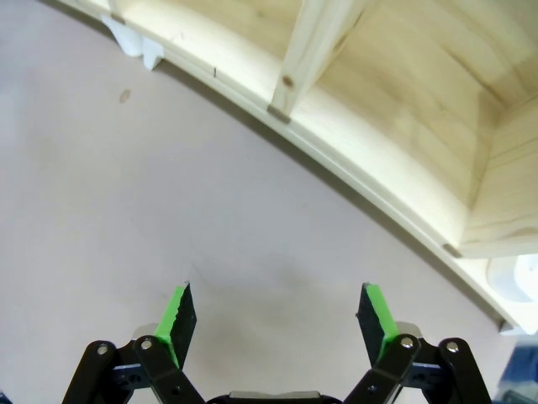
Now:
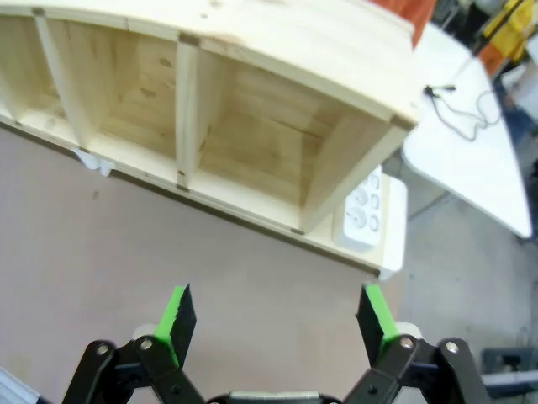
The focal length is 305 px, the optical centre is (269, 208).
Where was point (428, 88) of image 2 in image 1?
out of view
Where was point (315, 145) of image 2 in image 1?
[496, 113]
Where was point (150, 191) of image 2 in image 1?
[217, 106]
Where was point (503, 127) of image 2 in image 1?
out of view
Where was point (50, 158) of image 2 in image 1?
[75, 34]
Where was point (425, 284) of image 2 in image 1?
hidden
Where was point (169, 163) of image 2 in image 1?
[265, 63]
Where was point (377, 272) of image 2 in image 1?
[503, 322]
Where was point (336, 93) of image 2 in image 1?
out of view
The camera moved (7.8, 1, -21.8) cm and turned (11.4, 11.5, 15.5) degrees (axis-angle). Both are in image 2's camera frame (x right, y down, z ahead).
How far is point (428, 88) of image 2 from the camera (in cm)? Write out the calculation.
Match in image 1: out of view, so can't triangulate
Estimated depth ≈ 92.5 cm
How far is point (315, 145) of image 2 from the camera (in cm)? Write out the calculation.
Match in image 1: (496, 113)
Lens distortion: too large to triangulate
Estimated depth ≈ 54.2 cm
